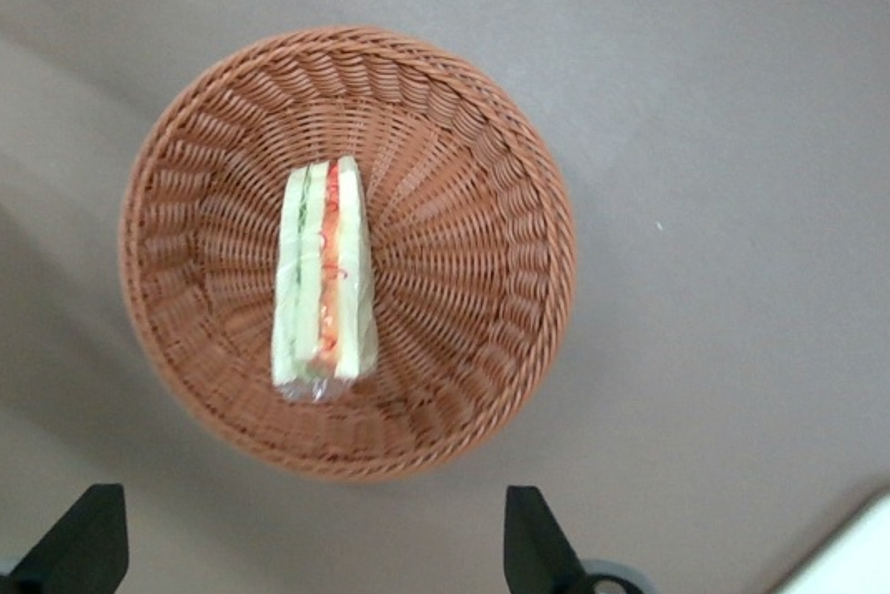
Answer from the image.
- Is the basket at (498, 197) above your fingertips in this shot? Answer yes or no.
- Yes.
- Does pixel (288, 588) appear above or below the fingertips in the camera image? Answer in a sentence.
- In the camera image, pixel (288, 588) is below the fingertips.
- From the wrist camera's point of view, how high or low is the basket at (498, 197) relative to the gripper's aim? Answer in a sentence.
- Nudge it 0.067 m up.
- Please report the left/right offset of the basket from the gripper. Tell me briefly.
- Just about 0.099 m right.
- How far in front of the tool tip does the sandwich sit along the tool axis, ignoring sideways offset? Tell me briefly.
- Roughly 0.209 m.
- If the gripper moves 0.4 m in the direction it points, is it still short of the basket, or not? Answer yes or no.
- no
